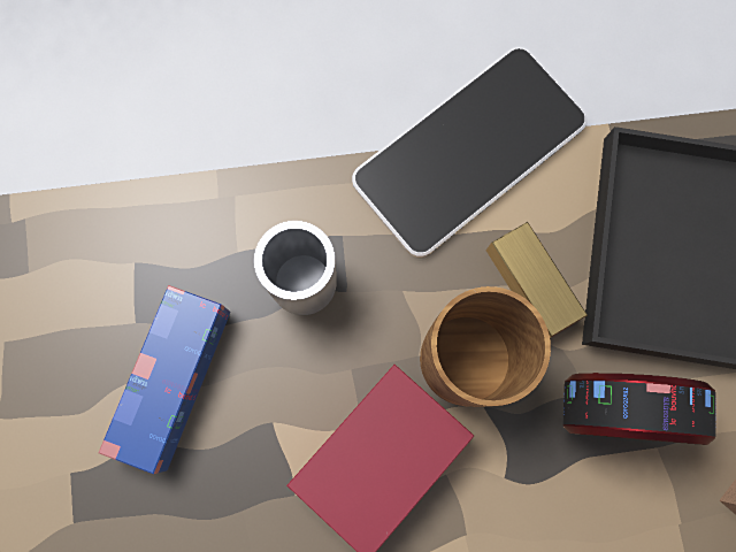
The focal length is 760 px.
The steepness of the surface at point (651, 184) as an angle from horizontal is 0 degrees.
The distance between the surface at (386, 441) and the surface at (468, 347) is 9cm.
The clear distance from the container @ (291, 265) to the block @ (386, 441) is 6cm.
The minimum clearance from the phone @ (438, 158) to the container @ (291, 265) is 4cm.
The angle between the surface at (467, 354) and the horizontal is 0 degrees.
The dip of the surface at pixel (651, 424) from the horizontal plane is 11 degrees.
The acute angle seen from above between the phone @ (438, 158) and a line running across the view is 39 degrees.
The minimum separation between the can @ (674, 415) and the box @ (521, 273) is 3cm.
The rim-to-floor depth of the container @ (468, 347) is 9cm.
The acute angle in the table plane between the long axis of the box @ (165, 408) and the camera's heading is 16 degrees.
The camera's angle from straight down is 11 degrees.
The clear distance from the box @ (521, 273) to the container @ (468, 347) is 2cm.
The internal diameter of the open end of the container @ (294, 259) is 4cm.
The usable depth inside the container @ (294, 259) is 7cm.
